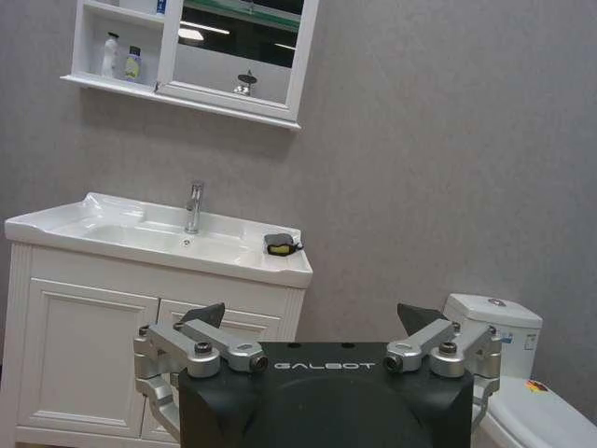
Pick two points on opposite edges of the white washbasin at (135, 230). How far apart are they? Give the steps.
Physical size: about 78.6 cm
Endpoints: (32, 213), (306, 258)
Size in pixels = sqrt((306 - 32)^2 + (258 - 213)^2) = 278 px
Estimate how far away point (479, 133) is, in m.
1.418
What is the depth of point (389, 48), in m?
1.336
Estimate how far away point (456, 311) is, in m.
1.427
